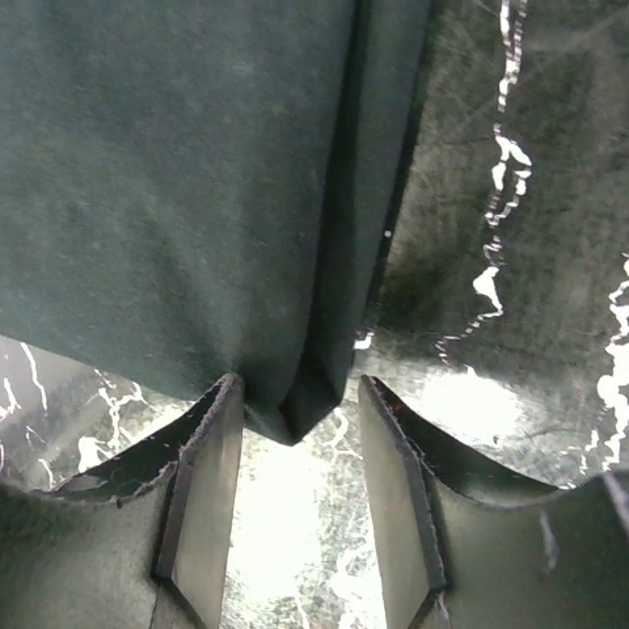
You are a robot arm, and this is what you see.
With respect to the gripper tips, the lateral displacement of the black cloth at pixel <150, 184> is 1.6 in left.
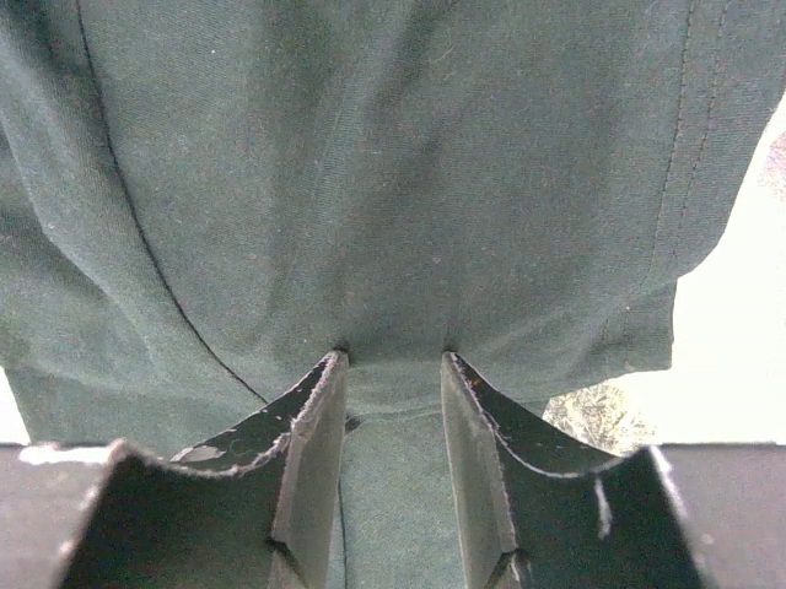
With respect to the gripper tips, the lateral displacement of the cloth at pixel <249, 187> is 1.6 in left.
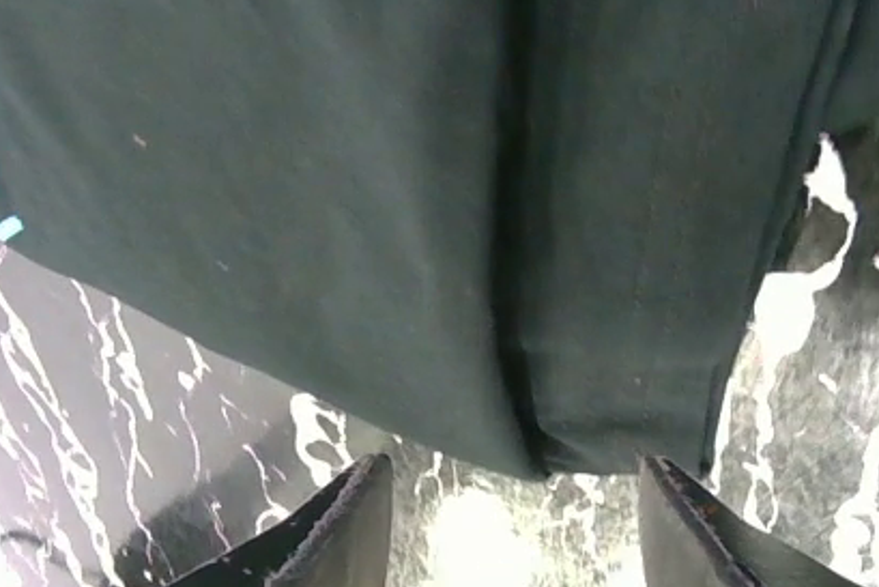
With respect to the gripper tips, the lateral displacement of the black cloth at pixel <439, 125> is 0.5 in left.
